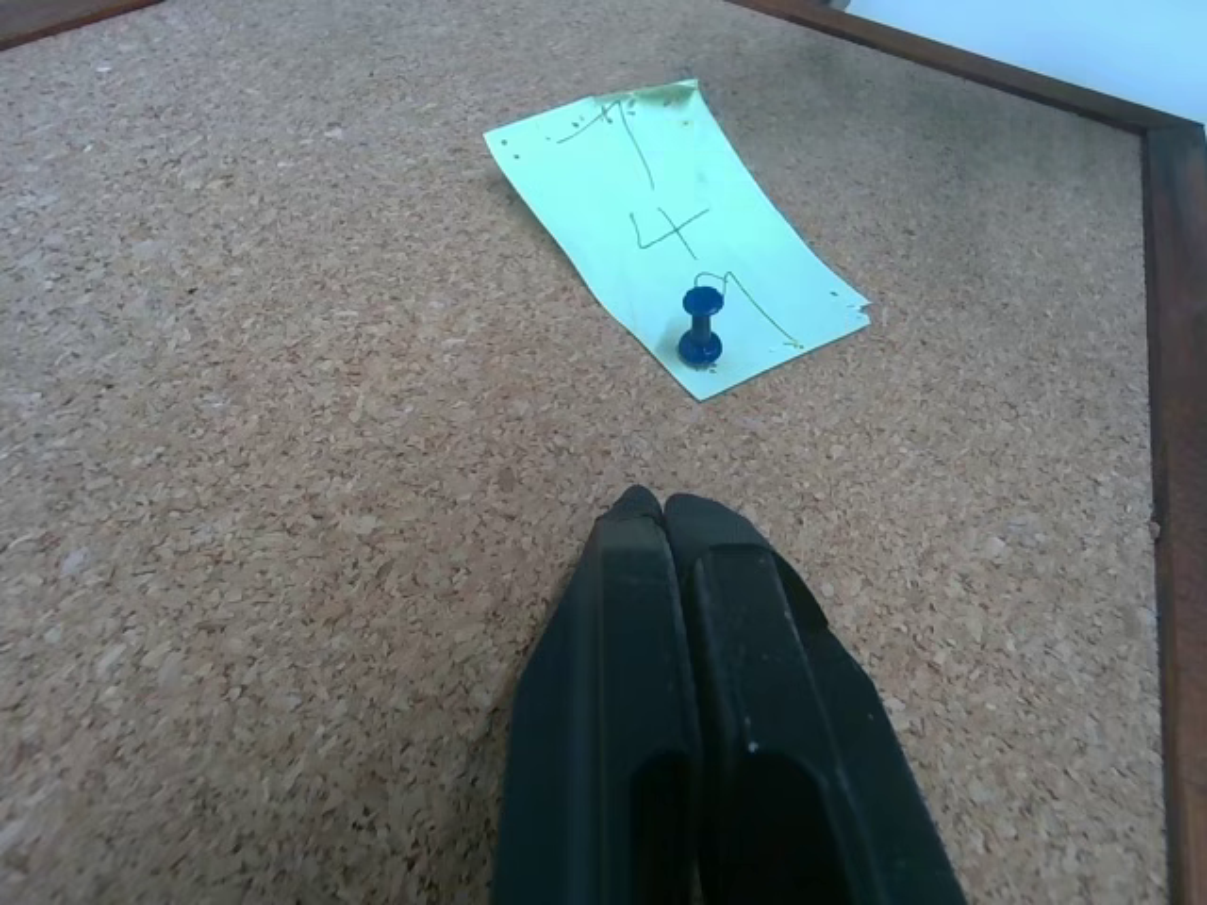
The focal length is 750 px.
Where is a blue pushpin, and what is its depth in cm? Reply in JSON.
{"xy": [702, 302], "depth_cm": 12.6}
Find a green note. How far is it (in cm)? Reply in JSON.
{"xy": [634, 180], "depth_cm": 16.6}
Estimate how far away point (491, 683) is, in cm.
9.1
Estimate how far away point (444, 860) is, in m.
0.078
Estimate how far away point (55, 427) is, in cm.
10.6
